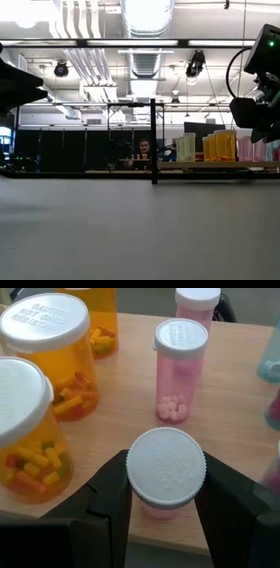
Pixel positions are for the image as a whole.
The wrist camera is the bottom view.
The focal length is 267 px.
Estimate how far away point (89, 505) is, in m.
0.063
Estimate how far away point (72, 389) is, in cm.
16.1
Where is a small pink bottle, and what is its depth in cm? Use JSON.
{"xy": [165, 471], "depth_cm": 8.6}
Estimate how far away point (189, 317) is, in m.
0.162
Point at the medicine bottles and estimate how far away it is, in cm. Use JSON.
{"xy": [49, 351], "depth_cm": 12.9}
